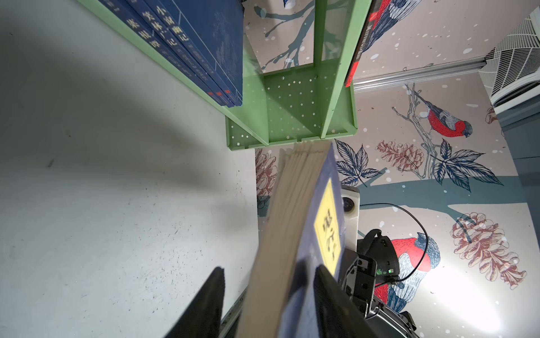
* **depth to point (374,32):** 0.613 m.
* **point (108,174) depth estimate:** 0.220 m.
* **distance point (374,32) to point (108,174):** 0.774 m.
* **further back: point (385,225) or point (192,34):** Point (385,225).
* **point (279,38) z-depth:** 0.614 m.
* **far object point (87,91) vs point (392,226):** Point (392,226).
